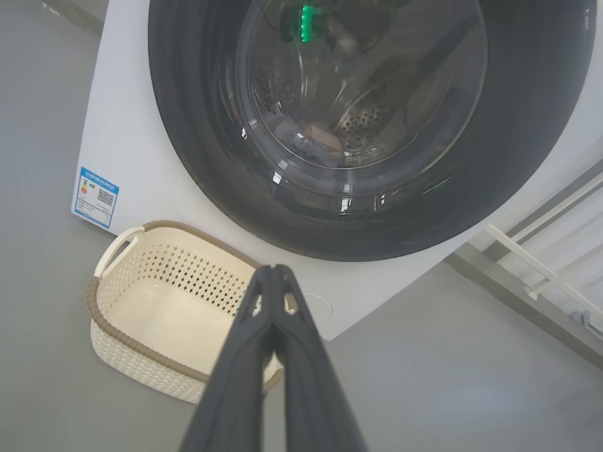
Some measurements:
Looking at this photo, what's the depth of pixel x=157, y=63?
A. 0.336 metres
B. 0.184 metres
A

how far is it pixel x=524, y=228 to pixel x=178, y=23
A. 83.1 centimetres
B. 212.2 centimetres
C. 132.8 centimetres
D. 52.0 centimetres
C

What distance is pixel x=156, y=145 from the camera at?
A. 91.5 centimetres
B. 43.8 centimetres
B

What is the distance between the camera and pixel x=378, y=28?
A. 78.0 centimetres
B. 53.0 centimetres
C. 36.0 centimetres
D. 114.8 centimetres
C

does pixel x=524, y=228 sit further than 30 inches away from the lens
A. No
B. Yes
B

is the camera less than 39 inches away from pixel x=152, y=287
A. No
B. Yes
B

